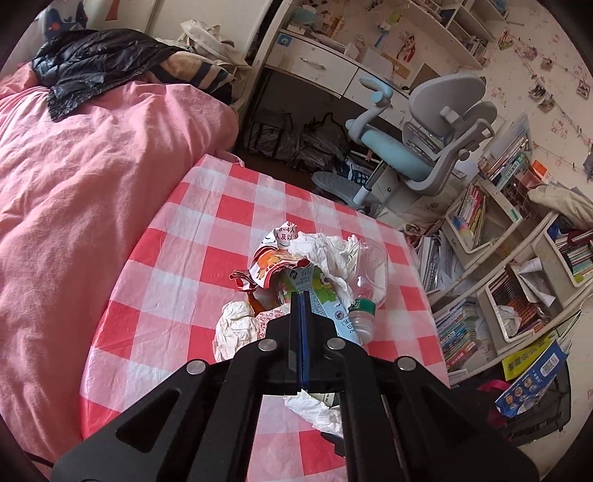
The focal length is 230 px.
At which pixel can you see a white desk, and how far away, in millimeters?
[333, 70], 841 millimeters

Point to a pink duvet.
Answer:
(74, 185)

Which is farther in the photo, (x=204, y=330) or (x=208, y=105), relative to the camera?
(x=208, y=105)

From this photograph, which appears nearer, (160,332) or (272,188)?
(160,332)

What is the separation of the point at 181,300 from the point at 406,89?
5.965ft

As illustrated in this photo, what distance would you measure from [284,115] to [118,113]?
1.281 m

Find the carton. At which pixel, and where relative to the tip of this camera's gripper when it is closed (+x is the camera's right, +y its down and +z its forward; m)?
[318,292], offset (0.026, 0.022, 0.117)

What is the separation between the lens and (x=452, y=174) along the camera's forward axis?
0.832m

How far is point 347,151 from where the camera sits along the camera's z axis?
150.2cm

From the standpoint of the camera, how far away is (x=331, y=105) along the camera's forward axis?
1.384 metres

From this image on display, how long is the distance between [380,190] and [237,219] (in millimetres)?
1098

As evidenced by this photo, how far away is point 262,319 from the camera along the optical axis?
201 millimetres

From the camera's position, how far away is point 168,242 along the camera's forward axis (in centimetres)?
25.0

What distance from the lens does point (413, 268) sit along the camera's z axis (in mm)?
443

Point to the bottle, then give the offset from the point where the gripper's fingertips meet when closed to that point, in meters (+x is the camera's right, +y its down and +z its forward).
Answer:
(368, 281), offset (0.095, 0.017, 0.151)

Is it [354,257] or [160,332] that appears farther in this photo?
[354,257]

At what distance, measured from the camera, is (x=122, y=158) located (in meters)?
0.234

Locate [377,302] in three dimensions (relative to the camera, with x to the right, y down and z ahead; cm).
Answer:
(10.6, 8.0, 27.6)

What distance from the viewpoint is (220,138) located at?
1.564ft

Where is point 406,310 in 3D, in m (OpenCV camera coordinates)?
(0.195, 0.122, 0.353)

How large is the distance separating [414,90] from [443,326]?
0.906 meters
